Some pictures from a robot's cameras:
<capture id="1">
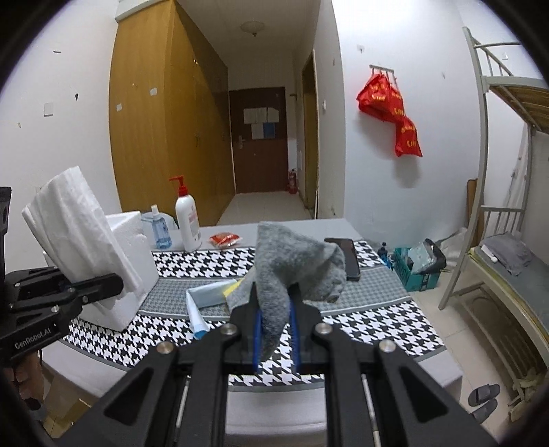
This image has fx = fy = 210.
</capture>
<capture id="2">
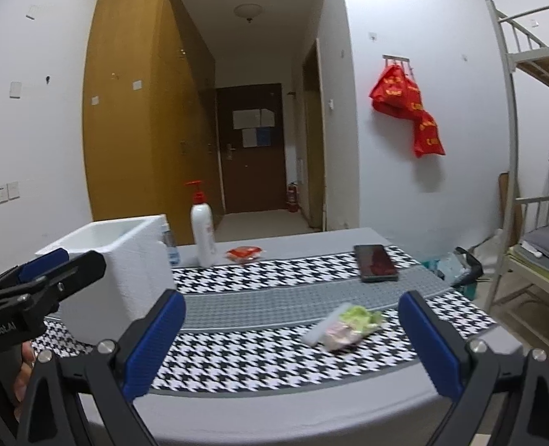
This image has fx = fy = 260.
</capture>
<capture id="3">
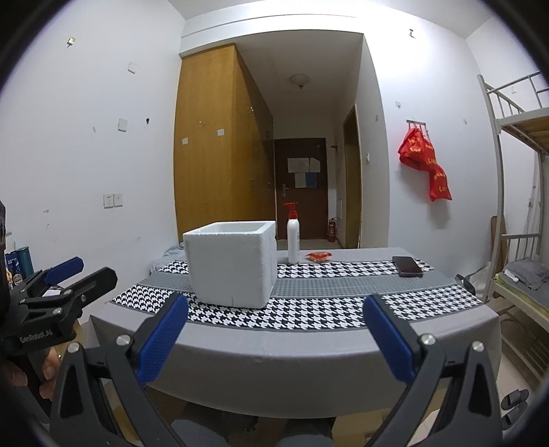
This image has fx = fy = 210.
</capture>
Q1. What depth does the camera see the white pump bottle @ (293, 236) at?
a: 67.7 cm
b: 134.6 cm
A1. a

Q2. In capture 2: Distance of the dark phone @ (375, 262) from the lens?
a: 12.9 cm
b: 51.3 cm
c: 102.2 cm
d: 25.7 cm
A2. b

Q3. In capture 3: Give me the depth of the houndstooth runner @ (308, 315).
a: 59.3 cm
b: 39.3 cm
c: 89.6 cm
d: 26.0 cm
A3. b

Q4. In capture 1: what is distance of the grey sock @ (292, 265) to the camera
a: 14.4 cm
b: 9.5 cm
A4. b

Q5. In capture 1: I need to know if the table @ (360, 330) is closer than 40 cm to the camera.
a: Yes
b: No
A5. a

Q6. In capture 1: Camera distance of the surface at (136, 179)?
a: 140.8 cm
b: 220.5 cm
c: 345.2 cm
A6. a

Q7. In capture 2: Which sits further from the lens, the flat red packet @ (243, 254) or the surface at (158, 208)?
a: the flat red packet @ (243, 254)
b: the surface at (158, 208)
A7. b

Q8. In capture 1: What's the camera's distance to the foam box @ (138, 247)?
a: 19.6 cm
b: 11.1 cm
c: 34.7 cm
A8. c

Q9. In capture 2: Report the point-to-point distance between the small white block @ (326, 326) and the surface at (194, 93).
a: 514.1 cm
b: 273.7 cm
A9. b

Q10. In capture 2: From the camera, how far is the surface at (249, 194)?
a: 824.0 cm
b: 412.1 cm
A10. b

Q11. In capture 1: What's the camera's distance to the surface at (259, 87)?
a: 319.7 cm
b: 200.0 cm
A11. a

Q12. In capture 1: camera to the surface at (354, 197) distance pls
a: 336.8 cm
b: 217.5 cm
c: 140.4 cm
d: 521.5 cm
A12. c

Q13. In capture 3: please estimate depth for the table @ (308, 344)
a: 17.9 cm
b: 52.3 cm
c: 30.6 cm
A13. c

